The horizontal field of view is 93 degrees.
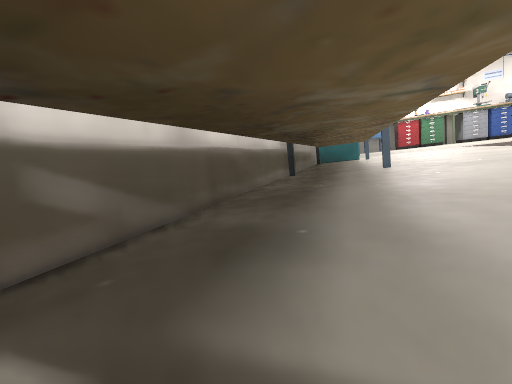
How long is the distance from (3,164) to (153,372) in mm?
349

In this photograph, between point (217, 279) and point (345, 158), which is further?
point (345, 158)

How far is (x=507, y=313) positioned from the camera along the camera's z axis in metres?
0.169

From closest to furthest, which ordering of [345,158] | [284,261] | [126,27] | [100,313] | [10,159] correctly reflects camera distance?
[126,27], [100,313], [284,261], [10,159], [345,158]

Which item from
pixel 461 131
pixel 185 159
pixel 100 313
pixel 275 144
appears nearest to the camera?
pixel 100 313

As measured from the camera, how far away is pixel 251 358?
15.6cm

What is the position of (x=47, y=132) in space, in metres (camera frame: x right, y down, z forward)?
(-0.317, -0.090, 0.370)

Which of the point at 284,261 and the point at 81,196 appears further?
the point at 81,196

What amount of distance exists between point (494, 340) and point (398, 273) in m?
0.091

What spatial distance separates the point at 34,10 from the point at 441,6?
264 mm

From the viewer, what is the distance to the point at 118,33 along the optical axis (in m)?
0.165

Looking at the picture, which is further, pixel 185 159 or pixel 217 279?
pixel 185 159

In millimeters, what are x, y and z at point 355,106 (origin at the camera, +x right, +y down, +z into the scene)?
(221, -190, 540)

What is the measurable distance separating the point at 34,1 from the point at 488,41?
15.17 inches

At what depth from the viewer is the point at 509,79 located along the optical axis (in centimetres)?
648.9

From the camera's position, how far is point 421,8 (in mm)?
177

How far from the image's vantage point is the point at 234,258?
325mm

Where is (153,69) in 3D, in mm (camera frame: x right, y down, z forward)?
(-96, -115, 228)

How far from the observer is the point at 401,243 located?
31.0 centimetres

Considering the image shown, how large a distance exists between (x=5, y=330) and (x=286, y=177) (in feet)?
4.843

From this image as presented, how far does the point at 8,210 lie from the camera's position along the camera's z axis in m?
0.322

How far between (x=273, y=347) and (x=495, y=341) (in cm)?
13.5

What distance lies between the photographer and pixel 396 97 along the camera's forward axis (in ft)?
1.617
